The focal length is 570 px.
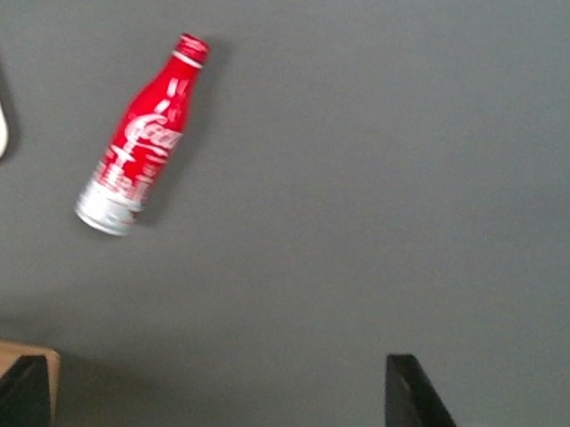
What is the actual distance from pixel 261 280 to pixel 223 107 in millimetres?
172

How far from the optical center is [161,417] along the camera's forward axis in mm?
586

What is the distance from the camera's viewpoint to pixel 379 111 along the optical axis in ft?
1.753

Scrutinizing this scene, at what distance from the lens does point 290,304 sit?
0.570 m

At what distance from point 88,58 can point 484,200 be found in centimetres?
39.6

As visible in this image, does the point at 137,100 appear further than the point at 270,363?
No

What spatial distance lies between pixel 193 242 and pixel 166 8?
22.0 centimetres

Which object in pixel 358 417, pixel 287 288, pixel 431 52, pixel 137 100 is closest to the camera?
pixel 137 100

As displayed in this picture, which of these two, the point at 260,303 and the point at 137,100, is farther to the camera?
the point at 260,303

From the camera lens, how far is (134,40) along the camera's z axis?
1.646 ft

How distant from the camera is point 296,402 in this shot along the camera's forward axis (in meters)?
0.594

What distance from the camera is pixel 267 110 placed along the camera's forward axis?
52.6 cm

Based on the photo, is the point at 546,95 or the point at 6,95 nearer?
the point at 6,95

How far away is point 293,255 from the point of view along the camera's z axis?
0.559 m

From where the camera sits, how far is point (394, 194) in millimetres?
553

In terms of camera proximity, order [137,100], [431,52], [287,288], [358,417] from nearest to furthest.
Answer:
[137,100]
[431,52]
[287,288]
[358,417]

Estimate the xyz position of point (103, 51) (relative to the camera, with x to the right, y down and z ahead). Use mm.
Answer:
(-166, -148, 502)

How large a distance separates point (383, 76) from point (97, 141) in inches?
10.73

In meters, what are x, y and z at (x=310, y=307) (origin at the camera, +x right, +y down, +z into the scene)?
(0.024, 0.091, 0.572)

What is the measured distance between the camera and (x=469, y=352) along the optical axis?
597 millimetres

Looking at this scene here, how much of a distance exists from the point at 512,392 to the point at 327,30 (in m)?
0.410

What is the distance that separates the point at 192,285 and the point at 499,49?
0.364 metres

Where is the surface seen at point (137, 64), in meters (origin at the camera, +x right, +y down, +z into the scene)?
(-0.135, -0.137, 0.507)
